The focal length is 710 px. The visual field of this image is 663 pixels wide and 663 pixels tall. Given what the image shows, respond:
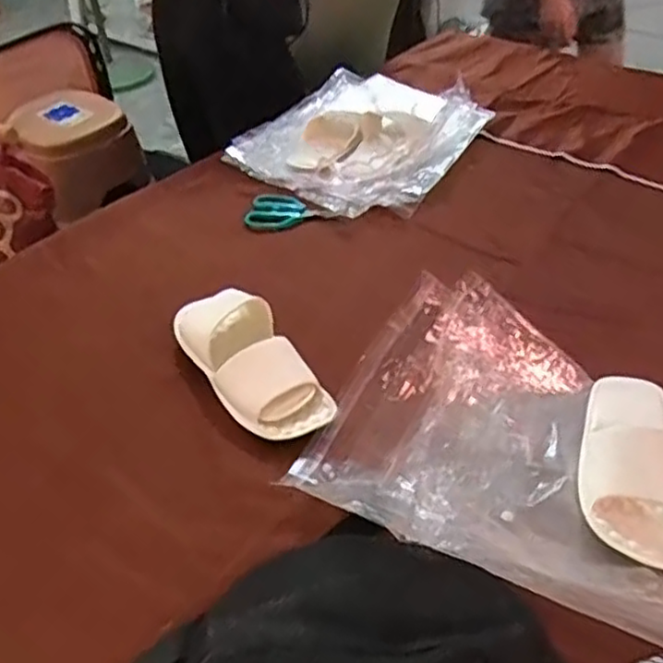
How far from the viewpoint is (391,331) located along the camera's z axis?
2.340ft

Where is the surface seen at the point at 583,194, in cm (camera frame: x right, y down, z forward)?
(38.4, -20.9, 108.1)

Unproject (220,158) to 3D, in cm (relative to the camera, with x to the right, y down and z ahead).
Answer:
(-18.0, -28.1, 114.8)

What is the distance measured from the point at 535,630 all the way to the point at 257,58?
128.2cm

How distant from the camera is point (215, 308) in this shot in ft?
2.756

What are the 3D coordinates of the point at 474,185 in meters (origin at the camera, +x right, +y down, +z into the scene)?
(0.220, -0.226, 1.095)

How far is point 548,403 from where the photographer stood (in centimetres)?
75.8

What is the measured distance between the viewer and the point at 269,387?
2.443 ft

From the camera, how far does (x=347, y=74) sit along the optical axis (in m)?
1.340

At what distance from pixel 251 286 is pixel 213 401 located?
210 millimetres

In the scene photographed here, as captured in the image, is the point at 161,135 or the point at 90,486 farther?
the point at 161,135

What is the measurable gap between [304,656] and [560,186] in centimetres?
85.1

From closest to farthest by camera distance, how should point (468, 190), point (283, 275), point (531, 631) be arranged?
point (531, 631) < point (283, 275) < point (468, 190)

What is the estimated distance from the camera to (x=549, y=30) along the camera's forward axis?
190.2 centimetres

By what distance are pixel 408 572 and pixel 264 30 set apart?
4.008ft

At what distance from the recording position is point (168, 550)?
2.104 ft

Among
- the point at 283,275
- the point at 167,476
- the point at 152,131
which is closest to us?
the point at 167,476

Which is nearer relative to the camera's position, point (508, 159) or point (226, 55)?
point (508, 159)

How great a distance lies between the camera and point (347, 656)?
1.678ft

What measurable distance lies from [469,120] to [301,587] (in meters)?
0.942

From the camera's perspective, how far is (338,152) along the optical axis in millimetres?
1230

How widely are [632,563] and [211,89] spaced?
4.339ft

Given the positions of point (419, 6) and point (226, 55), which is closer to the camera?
point (226, 55)
